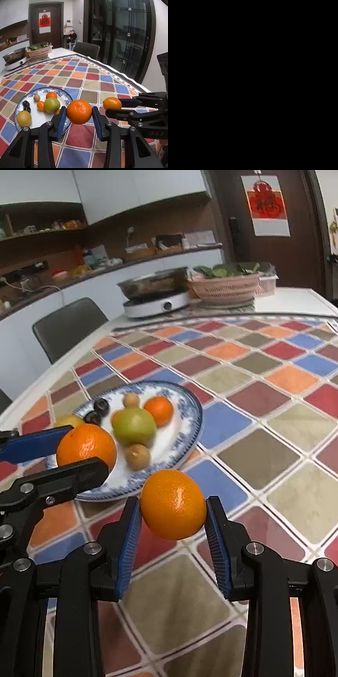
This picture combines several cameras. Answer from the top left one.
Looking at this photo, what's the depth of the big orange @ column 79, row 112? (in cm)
Roughly 10.7 cm.
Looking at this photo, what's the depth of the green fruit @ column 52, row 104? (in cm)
Roughly 20.2 cm.
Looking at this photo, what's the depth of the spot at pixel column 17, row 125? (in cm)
Roughly 15.3 cm.
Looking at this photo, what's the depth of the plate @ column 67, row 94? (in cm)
Roughly 27.8 cm.
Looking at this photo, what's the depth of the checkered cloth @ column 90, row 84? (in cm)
Roughly 36.2 cm.
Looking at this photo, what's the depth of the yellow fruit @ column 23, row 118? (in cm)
Roughly 15.3 cm.
